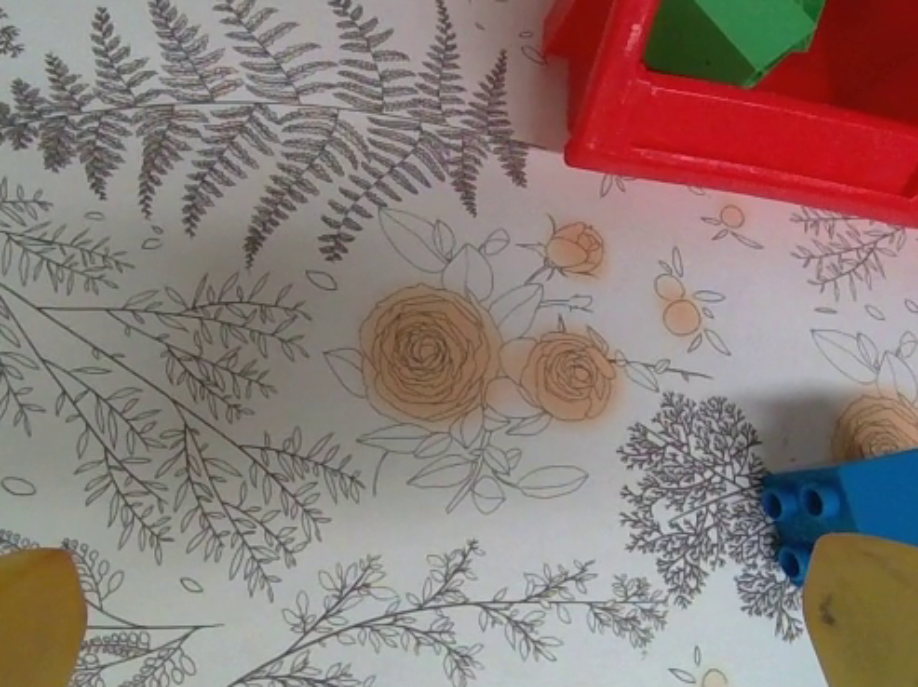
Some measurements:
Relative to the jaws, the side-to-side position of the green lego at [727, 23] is 87 millimeters to the right.
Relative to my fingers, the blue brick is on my right.
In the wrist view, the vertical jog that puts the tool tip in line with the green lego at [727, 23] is 56 millimeters up.
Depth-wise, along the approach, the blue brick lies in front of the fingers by 76 millimeters.
